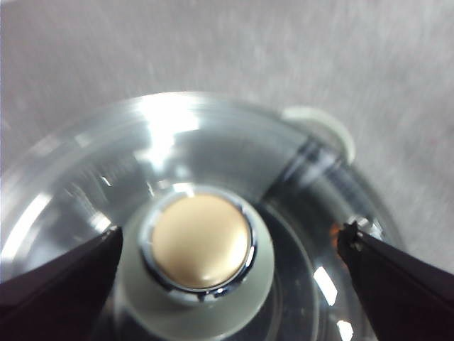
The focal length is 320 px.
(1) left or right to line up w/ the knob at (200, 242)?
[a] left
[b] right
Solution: a
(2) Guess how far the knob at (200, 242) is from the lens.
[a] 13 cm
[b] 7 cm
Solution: a
